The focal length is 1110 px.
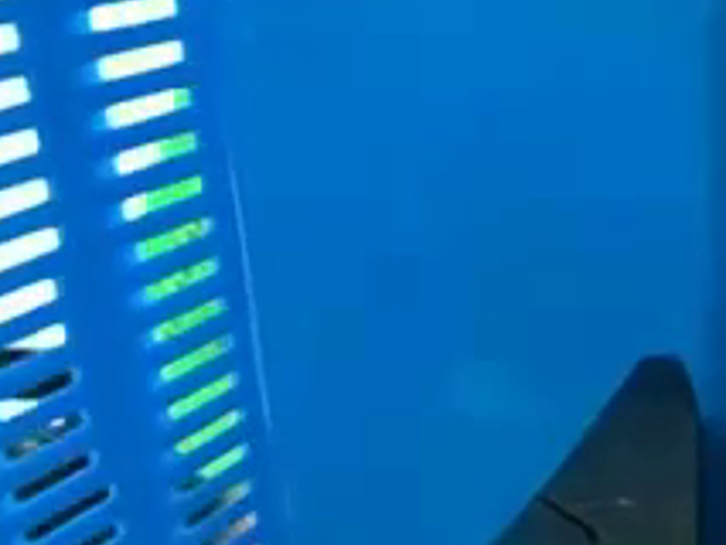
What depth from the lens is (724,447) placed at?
86mm

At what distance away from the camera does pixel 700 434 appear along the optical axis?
87 millimetres

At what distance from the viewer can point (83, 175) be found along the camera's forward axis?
175 mm

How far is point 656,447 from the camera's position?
81 millimetres

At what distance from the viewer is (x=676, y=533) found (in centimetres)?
6.8

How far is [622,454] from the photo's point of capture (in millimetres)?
80
